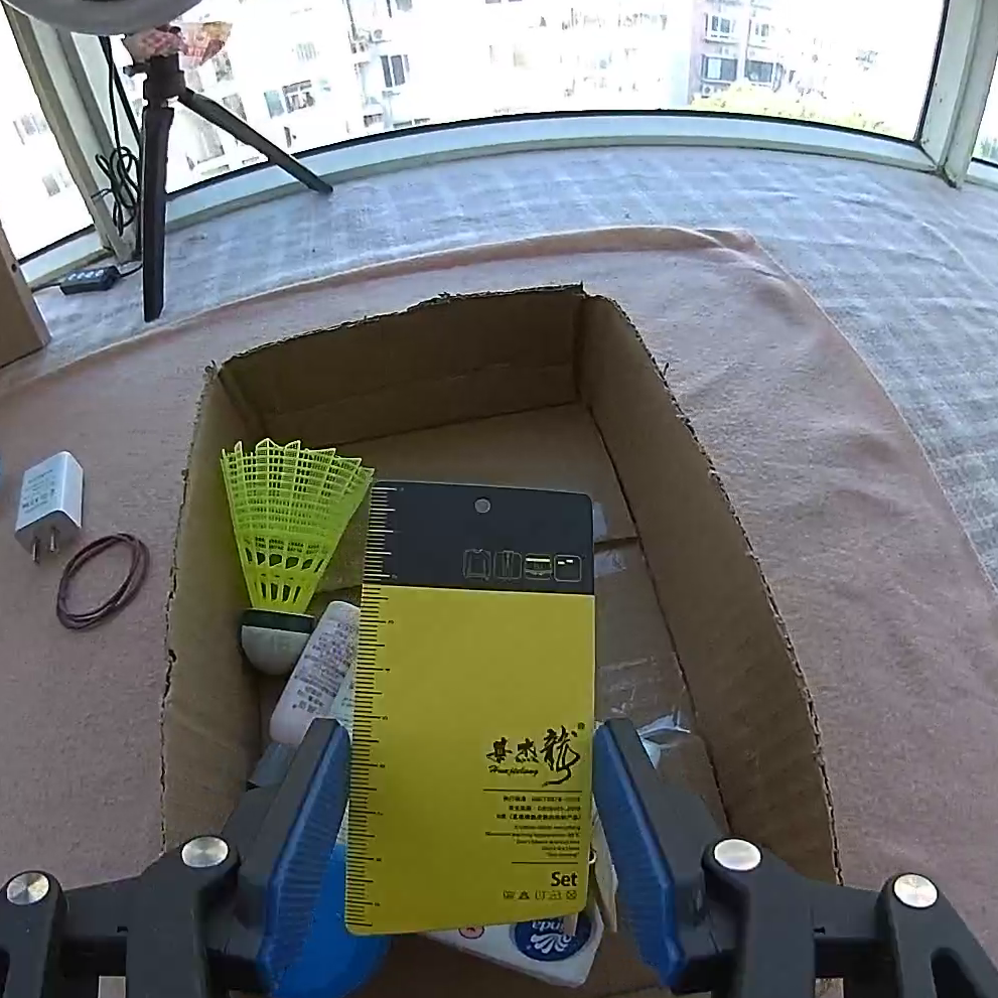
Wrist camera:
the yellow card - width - 0.049 m
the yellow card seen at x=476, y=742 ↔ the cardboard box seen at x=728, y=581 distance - 0.102 m
